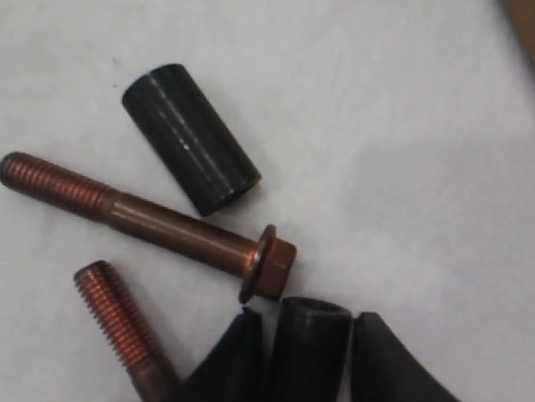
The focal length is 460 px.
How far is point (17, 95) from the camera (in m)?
0.12
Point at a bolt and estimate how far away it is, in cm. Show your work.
Location: (151, 219)
Opposite edges: (54, 163), (287, 278)
Apparent span = √((287 − 54)² + (278 − 163)²) = 260 px
Real span ≈ 6.3 cm
Depth = focal length × real span / apparent span = 460 × 6.3 / 260 = 11.1 cm
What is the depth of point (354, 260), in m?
0.12
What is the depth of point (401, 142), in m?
0.13
